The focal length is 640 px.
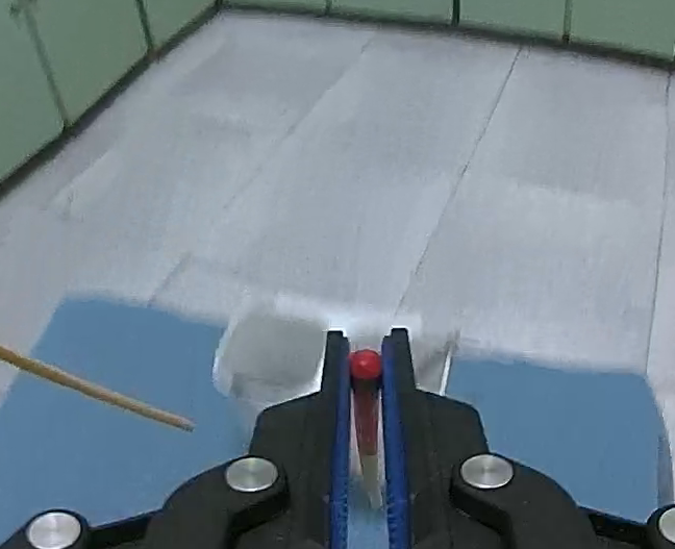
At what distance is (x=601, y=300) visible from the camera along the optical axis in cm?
120.3

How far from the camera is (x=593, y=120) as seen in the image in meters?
1.608

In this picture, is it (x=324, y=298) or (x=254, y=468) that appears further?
(x=324, y=298)

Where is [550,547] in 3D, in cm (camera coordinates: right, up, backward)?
(2.4, -3.3, -6.8)

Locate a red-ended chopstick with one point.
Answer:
[21,362]

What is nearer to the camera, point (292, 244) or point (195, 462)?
point (195, 462)

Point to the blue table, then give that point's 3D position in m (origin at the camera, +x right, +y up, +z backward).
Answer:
(573, 414), at (0.194, -0.121, -0.501)

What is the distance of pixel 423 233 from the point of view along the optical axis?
1.385m

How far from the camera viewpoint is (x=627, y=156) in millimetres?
1490

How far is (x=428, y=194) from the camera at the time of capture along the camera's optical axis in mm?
1467

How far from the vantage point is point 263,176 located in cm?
157.4

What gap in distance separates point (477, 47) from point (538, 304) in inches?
41.49

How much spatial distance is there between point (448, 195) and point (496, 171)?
149mm

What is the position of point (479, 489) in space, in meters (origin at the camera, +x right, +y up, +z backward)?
(0.018, -0.028, -0.079)

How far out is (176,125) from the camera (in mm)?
1770

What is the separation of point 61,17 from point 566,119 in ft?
4.735

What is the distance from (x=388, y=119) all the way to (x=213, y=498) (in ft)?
5.522

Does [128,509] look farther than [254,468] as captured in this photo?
Yes

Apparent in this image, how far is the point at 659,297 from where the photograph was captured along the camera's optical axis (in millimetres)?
1185
